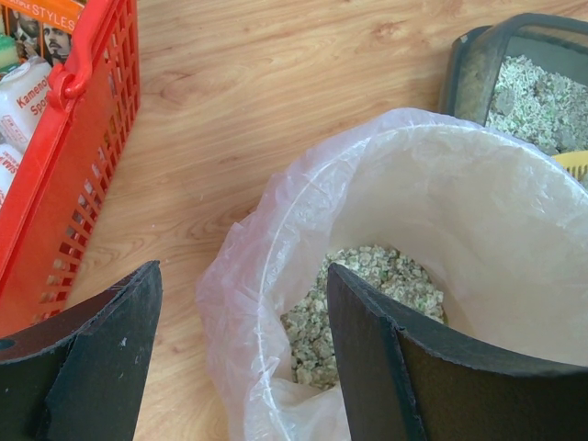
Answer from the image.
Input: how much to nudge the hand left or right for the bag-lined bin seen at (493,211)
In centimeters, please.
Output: Right: 18 cm
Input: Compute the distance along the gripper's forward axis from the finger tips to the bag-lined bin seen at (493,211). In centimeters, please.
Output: Around 11 cm
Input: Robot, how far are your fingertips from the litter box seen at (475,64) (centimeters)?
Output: Around 44 cm
